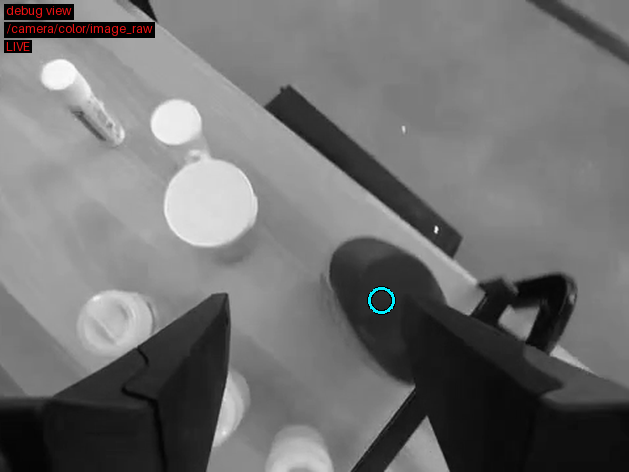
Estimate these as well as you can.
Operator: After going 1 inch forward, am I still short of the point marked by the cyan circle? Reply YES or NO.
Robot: YES
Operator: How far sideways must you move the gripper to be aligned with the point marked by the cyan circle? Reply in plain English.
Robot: 1.2 inches to the right to line up with the point marked by the cyan circle.
